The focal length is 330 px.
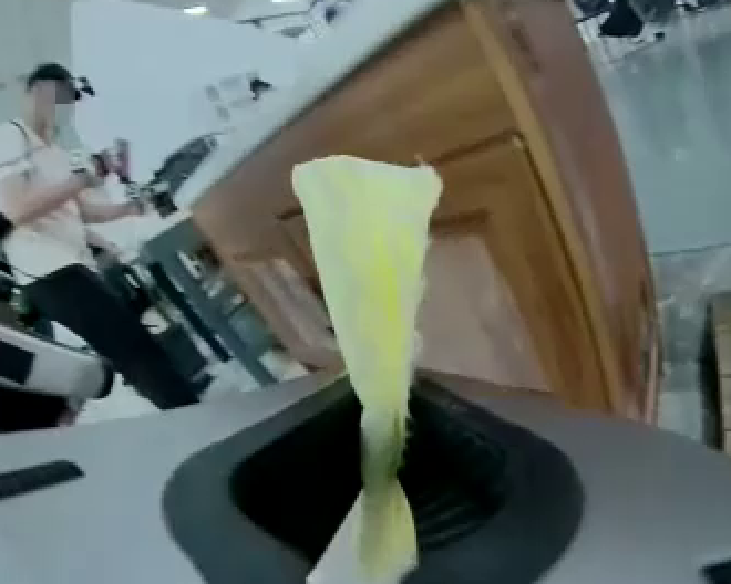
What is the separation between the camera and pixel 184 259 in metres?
1.163

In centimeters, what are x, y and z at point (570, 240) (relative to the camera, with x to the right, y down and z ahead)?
(11.4, -2.4, 16.7)

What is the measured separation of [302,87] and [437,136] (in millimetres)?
105

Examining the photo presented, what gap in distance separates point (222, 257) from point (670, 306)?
84.4cm

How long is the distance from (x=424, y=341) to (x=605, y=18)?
3.834 m

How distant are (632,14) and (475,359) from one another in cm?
377.3

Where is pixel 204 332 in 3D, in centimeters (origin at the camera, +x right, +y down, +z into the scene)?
(-85.5, 24.4, 175.7)

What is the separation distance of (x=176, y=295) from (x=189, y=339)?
0.437m

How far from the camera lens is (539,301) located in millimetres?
215

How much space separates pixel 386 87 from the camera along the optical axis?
6.64 inches

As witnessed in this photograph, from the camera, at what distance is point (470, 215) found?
0.201m

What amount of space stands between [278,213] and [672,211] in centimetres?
74.0

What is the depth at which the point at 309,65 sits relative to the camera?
0.183 meters

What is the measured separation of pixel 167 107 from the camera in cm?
312.0

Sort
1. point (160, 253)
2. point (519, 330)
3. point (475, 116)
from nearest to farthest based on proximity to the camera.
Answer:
point (475, 116)
point (519, 330)
point (160, 253)

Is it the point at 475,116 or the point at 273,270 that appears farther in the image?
the point at 273,270

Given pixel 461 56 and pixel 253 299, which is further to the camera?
pixel 253 299

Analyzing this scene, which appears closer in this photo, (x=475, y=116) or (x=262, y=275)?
(x=475, y=116)

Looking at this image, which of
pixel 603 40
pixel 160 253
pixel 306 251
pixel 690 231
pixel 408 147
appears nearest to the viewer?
pixel 408 147

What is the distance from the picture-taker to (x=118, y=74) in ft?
8.748

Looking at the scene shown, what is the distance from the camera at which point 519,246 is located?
19.3 cm

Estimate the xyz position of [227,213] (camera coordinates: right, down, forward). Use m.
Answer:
(-0.197, -0.104, 0.446)

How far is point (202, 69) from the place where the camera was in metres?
3.363
